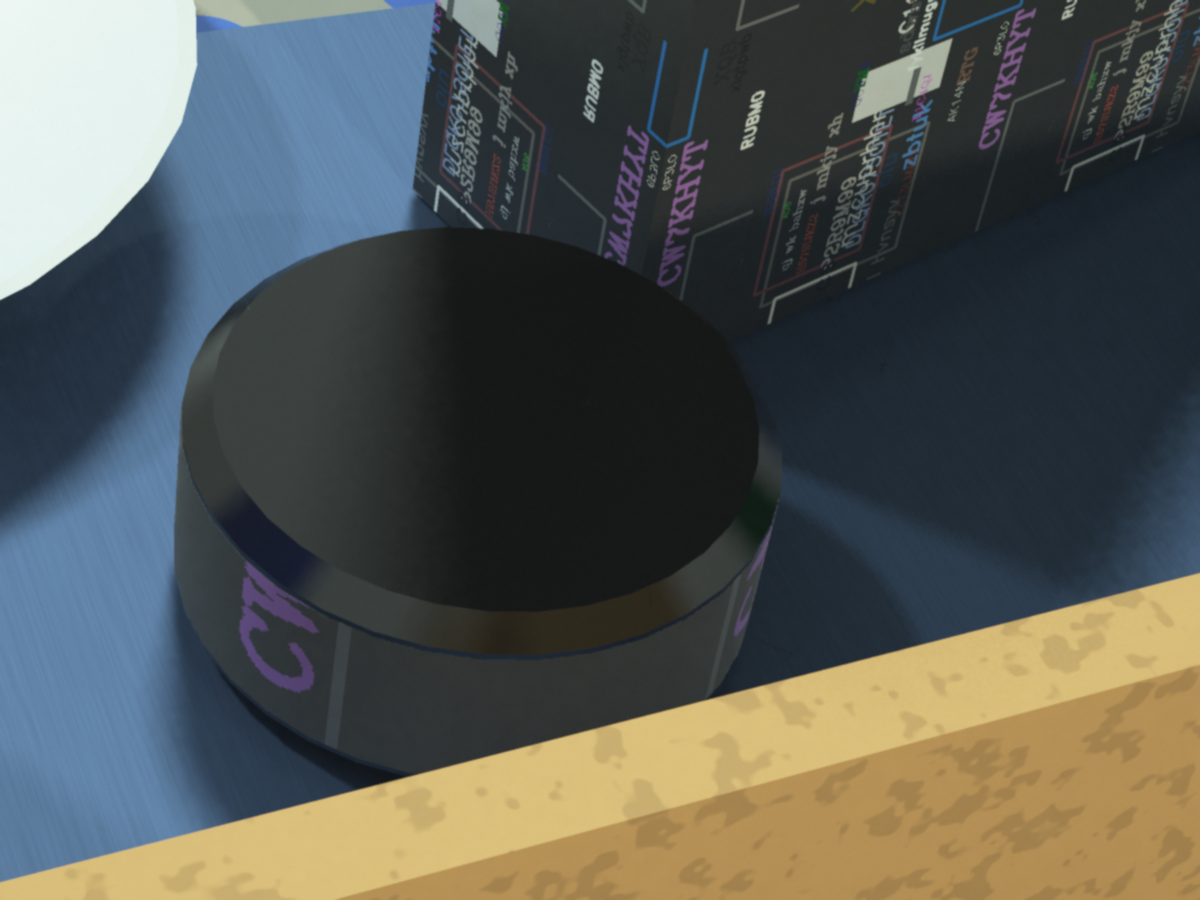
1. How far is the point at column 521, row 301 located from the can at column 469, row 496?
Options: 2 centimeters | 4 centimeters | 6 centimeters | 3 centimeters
4 centimeters
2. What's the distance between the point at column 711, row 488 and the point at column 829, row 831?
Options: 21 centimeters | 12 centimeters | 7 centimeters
21 centimeters
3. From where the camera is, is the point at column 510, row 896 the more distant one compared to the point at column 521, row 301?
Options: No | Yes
No
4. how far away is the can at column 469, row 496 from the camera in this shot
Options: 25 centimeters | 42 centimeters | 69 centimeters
42 centimeters
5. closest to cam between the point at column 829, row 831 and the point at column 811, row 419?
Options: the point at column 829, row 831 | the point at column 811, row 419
the point at column 829, row 831
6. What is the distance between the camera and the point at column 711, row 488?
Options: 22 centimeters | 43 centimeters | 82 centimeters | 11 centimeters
43 centimeters
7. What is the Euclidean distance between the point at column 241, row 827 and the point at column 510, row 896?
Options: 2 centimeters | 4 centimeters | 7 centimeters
2 centimeters
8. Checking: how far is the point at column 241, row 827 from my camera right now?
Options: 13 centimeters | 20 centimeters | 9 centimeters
20 centimeters
